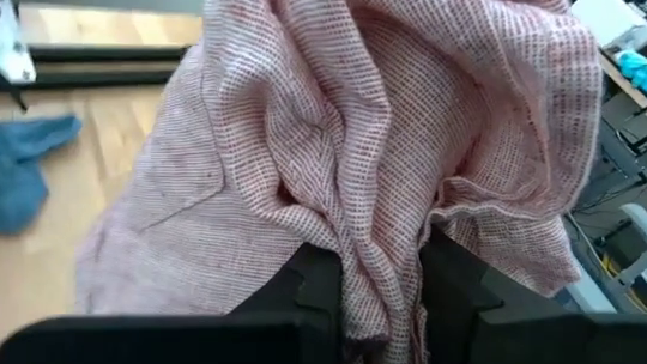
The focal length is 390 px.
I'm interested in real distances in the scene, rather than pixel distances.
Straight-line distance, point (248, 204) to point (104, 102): 61 cm.
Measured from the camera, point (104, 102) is 59 cm away.
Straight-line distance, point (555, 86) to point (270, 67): 6 cm.
